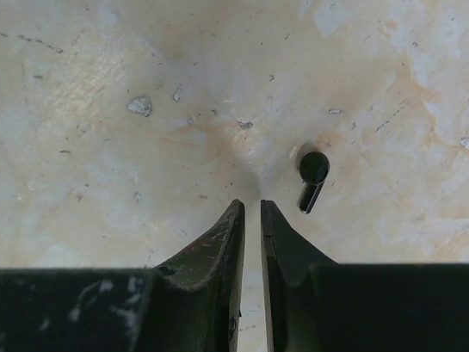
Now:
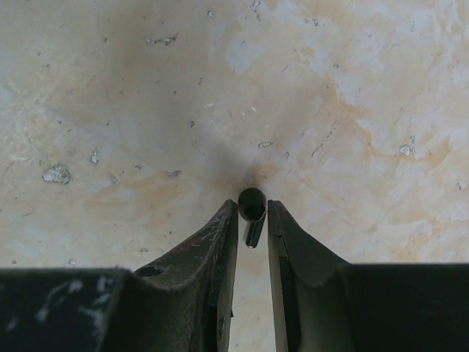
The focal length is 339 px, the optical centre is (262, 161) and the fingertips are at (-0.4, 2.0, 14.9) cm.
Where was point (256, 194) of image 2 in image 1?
[321, 158]
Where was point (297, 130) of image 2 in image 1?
[367, 102]
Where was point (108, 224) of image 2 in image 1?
[177, 164]
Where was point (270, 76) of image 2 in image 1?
[352, 43]
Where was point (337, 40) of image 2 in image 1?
[421, 17]
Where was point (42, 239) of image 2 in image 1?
[115, 167]
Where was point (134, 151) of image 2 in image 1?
[214, 95]
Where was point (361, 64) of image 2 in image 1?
[438, 47]
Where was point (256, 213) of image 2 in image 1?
[318, 176]
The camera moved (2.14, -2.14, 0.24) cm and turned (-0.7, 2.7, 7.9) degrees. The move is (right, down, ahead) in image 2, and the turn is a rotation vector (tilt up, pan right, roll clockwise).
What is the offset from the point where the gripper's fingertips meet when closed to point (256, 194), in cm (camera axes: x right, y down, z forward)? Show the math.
Same point in image 1: (321, 158)
Lens distortion: small
Without the rotation = (321, 158) rotated by (0.7, -2.7, -7.9) degrees = (303, 147)
Disparity in x = 303 - 256 = 47 px
Pixels from centre = 303 - 262 = 41 px
Depth = (focal length * move right - pixels from centre * move ahead) / disparity = (339 * 2.14 - 41 * 0.24) / 47 = (725.46 - 9.84) / 47 = 715.62 / 47 = 15.2 cm
Right of the camera = (x - centre x) * depth / focal length = (256 - 262) * 15.2 / 339 = -0.3 cm
Down from the camera = (y - centre y) * depth / focal length = (194 - 161) * 15.2 / 339 = 1.5 cm
Offset = (right, down, depth) - fingertips = (-0.3, 1.5, 15.2) - (-0.4, 2.0, 14.9) = (0.1, -0.5, 0.3) cm
Between the fingers? maybe
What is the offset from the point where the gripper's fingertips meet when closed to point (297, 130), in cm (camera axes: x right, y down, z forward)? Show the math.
Same point in image 1: (367, 102)
Lens distortion: small
Without the rotation = (367, 102) rotated by (0.7, -2.7, -7.9) degrees = (341, 86)
Disparity in x = 341 - 297 = 44 px
Pixels from centre = 341 - 262 = 79 px
Depth = (focal length * move right - pixels from centre * move ahead) / disparity = (339 * 2.14 - 79 * 0.24) / 44 = (725.46 - 18.96) / 44 = 706.5 / 44 = 16.1 cm
Right of the camera = (x - centre x) * depth / focal length = (297 - 262) * 16.1 / 339 = 1.7 cm
Down from the camera = (y - centre y) * depth / focal length = (130 - 161) * 16.1 / 339 = -1.5 cm
Offset = (right, down, depth) - fingertips = (1.7, -1.5, 16.1) - (-0.4, 2.0, 14.9) = (2.1, -3.5, 1.2) cm
Between the fingers? no
